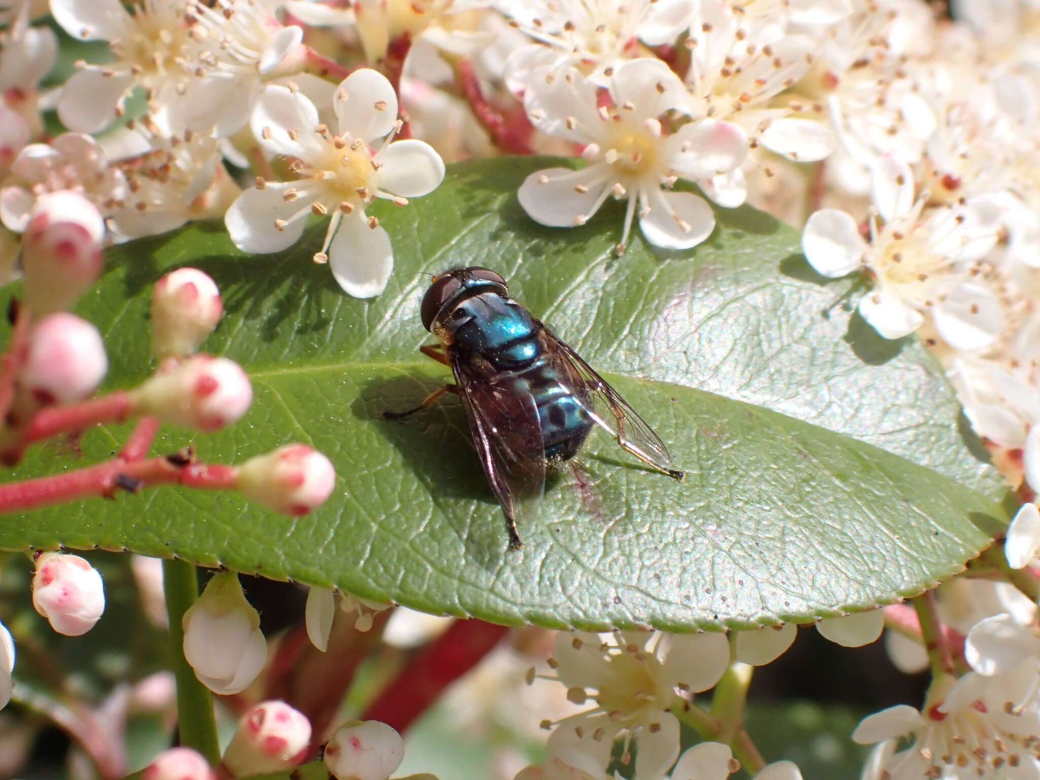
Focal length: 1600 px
If I'm looking through this camera, how far away is the white flower at (628, 153)? Roughly is fine.
3 in.

Estimate depth: the metallic blue fly. Roughly is fine.
3 in.

At what distance from the camera does the surface at (407, 379) appear?
a) 1 in
b) 3 in
c) 2 in
d) 4 in
b

Please report the distance between the lens and the surface at (490, 217).
a) 6 in
b) 3 in
b

What's the distance to the surface at (562, 234) from the camera position? Roughly is fine.
3 in.

